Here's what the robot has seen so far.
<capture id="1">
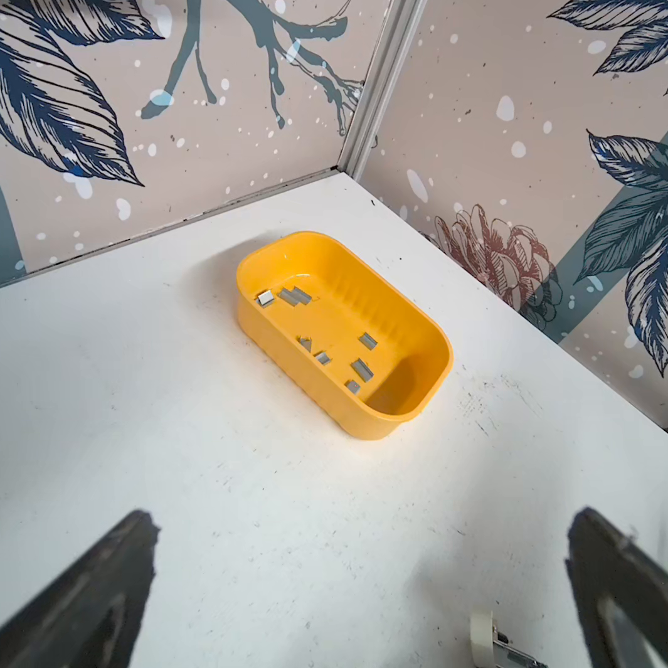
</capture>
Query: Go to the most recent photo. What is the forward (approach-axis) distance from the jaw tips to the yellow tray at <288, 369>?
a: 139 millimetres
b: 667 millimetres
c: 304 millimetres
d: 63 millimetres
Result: c: 304 millimetres
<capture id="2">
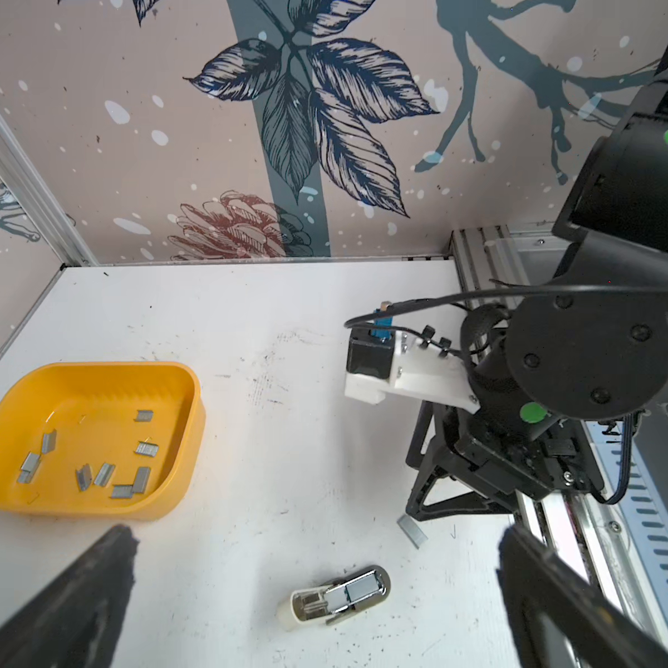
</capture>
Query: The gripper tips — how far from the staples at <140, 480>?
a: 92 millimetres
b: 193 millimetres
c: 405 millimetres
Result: c: 405 millimetres
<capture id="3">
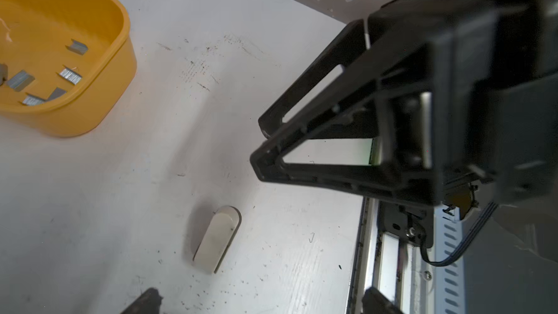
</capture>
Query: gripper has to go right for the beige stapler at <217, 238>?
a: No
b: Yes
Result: a: No
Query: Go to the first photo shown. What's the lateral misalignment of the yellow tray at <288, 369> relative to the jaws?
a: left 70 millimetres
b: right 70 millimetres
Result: a: left 70 millimetres
